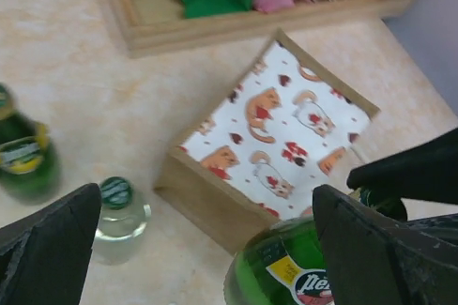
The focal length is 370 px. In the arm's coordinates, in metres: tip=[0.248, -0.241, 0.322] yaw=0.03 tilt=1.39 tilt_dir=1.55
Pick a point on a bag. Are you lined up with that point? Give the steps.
Bag: pixel (242, 172)
Going straight down, the gripper lands at: (146, 295)
Error right in the picture ~ 0.077 m
Error up in the picture ~ 0.102 m
Picture right, in the arm's axes = (cos(yaw), sin(yaw)) = (cos(0.03), sin(0.03)) = (1.000, 0.030)
Picture up, in the arm's axes = (-sin(yaw), cos(yaw)) = (-0.030, 1.000)
Move = error right * picture right + error up * picture up = 0.077 * (1.000, 0.030) + 0.102 * (-0.030, 1.000) = (0.074, 0.104) m
Target = tip + move = (0.248, -0.241) + (0.074, 0.104) = (0.322, -0.137) m
Length of the move = sqrt(0.074**2 + 0.104**2) = 0.128 m
Lined up (within 0.02 m)? 0.128 >= 0.02, so no
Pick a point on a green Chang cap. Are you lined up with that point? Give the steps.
Green Chang cap: pixel (117, 190)
Going straight down, the gripper lands at: (146, 295)
Error right in the picture ~ -0.039 m
Error up in the picture ~ 0.052 m
Picture right, in the arm's axes = (cos(yaw), sin(yaw)) = (cos(0.03), sin(0.03)) = (1.000, 0.030)
Picture up, in the arm's axes = (-sin(yaw), cos(yaw)) = (-0.030, 1.000)
Move = error right * picture right + error up * picture up = -0.039 * (1.000, 0.030) + 0.052 * (-0.030, 1.000) = (-0.041, 0.051) m
Target = tip + move = (0.248, -0.241) + (-0.041, 0.051) = (0.207, -0.190) m
Length of the move = sqrt((-0.041)**2 + 0.051**2) = 0.065 m
Lined up (within 0.02 m)? 0.065 >= 0.02, so no
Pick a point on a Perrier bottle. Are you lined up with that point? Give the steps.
Perrier bottle: pixel (22, 156)
Going straight down, the gripper lands at: (146, 295)
Error right in the picture ~ -0.127 m
Error up in the picture ~ 0.096 m
Picture right, in the arm's axes = (cos(yaw), sin(yaw)) = (cos(0.03), sin(0.03)) = (1.000, 0.030)
Picture up, in the arm's axes = (-sin(yaw), cos(yaw)) = (-0.030, 1.000)
Move = error right * picture right + error up * picture up = -0.127 * (1.000, 0.030) + 0.096 * (-0.030, 1.000) = (-0.130, 0.092) m
Target = tip + move = (0.248, -0.241) + (-0.130, 0.092) = (0.118, -0.149) m
Length of the move = sqrt((-0.130)**2 + 0.092**2) = 0.159 m
Lined up (within 0.02 m)? 0.159 >= 0.02, so no
